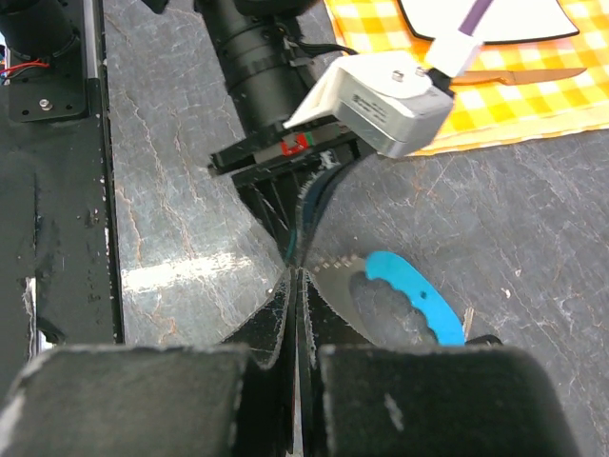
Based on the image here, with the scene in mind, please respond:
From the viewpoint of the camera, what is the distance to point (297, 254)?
279 millimetres

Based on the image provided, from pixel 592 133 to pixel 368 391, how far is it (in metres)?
0.534

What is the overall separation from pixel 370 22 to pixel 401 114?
14.11 inches

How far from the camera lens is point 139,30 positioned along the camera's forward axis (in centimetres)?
42.0

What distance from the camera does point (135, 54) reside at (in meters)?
0.409

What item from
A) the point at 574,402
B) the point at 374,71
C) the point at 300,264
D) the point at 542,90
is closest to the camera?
the point at 374,71

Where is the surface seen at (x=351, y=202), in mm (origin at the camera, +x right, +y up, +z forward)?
(49, 27, 372)

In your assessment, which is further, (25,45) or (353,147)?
(25,45)

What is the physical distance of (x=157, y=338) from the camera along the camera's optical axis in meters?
0.313

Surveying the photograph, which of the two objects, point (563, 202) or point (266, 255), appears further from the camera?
point (563, 202)

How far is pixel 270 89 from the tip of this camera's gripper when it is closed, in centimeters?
12.2

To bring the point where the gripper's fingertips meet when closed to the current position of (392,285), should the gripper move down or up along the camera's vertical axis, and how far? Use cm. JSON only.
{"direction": "down", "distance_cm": 3.0}

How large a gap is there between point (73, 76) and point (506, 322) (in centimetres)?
49.2

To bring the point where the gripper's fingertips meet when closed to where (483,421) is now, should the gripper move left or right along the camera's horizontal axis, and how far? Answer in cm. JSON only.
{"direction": "right", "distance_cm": 1.7}

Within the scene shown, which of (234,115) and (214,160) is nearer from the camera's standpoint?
(214,160)

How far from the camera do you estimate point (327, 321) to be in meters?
0.095

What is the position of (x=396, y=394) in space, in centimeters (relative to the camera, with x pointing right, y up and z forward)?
(0.8, -1.4, 3.2)

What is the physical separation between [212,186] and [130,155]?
3.47 inches

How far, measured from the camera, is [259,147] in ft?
0.713

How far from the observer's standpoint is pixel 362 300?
339 millimetres

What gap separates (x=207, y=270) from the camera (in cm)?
33.6

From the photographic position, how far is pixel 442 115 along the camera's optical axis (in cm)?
16.8

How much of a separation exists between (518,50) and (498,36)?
33mm

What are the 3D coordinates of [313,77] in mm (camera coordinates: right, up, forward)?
(6, 92, 224)

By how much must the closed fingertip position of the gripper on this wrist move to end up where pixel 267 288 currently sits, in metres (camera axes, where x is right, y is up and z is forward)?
(-0.030, -0.033, 0.186)

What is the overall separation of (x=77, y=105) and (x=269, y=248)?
0.794 feet

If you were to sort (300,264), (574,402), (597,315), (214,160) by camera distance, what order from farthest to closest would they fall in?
(597,315), (574,402), (300,264), (214,160)
